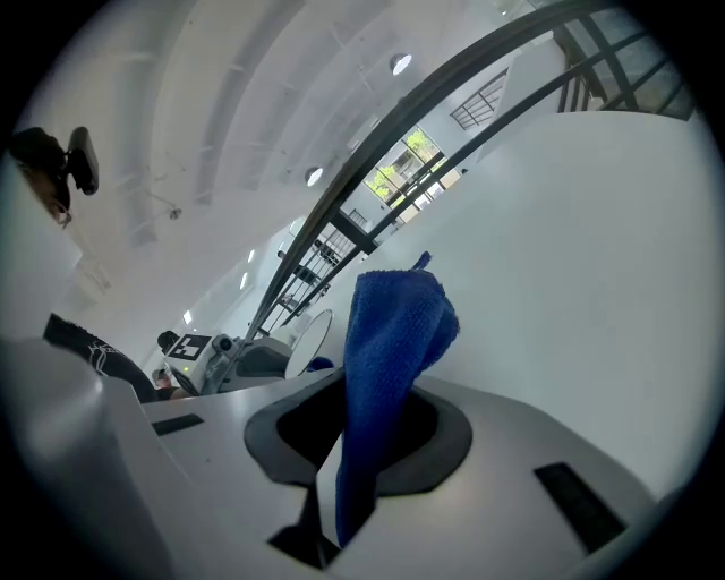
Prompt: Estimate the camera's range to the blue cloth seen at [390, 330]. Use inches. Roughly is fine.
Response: 3 inches

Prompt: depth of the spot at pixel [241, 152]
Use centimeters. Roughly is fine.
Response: 259 centimeters

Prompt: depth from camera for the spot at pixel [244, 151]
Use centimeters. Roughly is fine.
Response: 261 centimeters

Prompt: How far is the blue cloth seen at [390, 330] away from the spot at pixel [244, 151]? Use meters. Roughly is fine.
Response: 4.61 meters

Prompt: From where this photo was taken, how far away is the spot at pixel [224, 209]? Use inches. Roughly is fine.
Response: 123 inches

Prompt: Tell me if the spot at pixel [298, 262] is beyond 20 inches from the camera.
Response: yes

